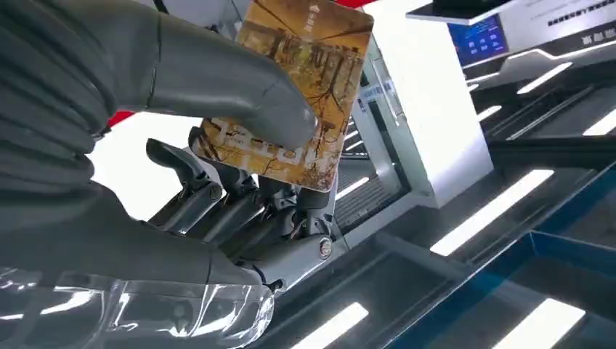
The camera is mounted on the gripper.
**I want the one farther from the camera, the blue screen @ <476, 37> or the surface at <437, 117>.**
the blue screen @ <476, 37>

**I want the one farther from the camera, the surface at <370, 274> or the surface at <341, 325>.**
the surface at <370, 274>

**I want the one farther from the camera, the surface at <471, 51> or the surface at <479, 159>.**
the surface at <471, 51>

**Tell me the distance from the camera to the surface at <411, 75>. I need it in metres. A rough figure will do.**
about 3.2m

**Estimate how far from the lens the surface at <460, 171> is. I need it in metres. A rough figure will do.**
about 3.5m

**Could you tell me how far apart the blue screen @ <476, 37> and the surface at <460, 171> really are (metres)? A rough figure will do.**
about 5.5m

